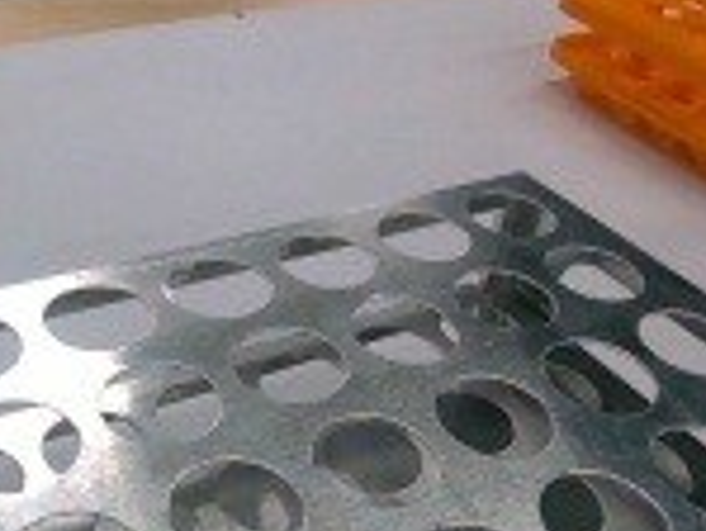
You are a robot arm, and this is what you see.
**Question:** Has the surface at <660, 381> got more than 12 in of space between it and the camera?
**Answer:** No.

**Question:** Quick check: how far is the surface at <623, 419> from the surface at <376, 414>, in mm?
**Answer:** It comes to 40 mm.

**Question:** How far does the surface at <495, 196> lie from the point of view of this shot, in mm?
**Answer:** Somewhere near 228 mm.

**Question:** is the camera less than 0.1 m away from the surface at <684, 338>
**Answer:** No.

